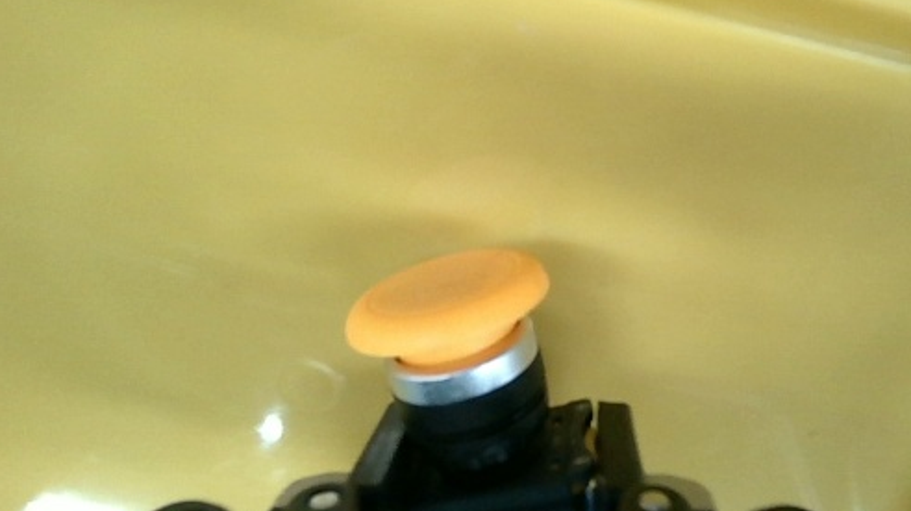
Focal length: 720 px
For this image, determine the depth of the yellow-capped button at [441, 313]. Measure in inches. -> 5.3 in, roughly.
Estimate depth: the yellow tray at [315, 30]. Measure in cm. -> Looks like 15.3 cm.
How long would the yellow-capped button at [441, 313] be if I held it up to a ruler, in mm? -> That's around 40 mm.
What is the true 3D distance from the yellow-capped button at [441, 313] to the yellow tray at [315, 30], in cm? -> Best guess: 6.8 cm.
